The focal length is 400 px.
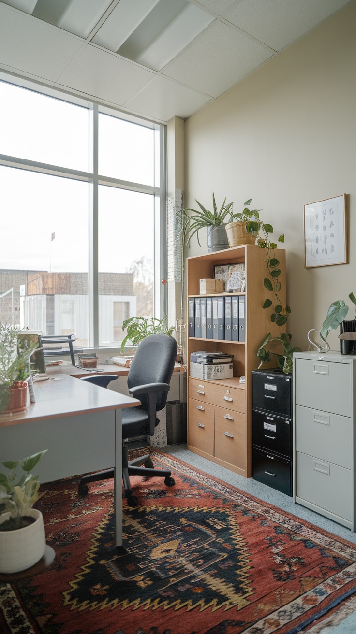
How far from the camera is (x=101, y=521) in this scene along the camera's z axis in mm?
2312

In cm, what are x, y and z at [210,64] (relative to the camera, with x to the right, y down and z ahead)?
(27, -210, 333)

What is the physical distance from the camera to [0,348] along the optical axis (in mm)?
1835

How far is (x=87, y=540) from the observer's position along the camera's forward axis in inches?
83.0

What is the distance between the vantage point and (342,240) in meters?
2.69

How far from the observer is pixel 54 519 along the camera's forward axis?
2330 mm

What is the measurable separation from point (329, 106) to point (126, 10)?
5.15 feet

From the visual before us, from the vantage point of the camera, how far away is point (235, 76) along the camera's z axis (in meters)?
3.49

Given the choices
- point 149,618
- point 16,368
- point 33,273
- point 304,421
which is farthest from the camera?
point 33,273

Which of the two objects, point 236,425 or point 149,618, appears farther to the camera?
point 236,425

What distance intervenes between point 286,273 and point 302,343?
553 millimetres

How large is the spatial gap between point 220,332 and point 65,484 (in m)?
1.61

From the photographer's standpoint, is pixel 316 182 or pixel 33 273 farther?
pixel 33 273

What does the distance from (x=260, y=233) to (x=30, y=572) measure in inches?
109

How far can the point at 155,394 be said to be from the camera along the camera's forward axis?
2611mm

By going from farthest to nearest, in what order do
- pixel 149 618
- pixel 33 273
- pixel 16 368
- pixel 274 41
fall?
pixel 33 273 > pixel 274 41 > pixel 16 368 > pixel 149 618

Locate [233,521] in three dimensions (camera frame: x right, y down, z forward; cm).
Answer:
(32, 117, 229)

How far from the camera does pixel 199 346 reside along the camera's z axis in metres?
3.71

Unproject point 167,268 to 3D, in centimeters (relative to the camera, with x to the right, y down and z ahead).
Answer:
(-11, -52, 438)

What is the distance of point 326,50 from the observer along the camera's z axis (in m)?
2.82

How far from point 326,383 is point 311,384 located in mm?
115

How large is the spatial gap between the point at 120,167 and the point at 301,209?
209 centimetres

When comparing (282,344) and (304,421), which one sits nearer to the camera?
(304,421)
